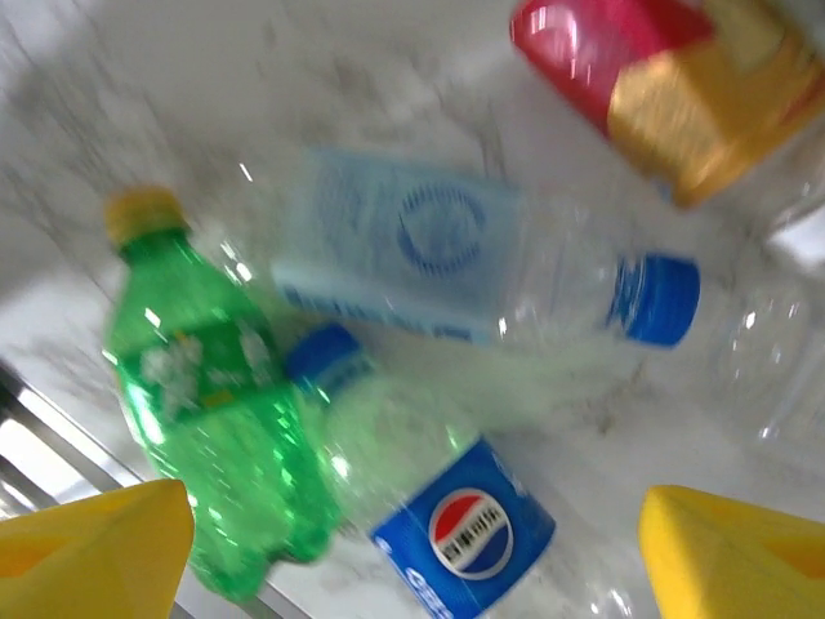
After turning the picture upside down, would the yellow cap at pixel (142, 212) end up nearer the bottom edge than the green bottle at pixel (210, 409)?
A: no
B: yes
B
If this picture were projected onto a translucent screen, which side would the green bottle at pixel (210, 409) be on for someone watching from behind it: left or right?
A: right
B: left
A
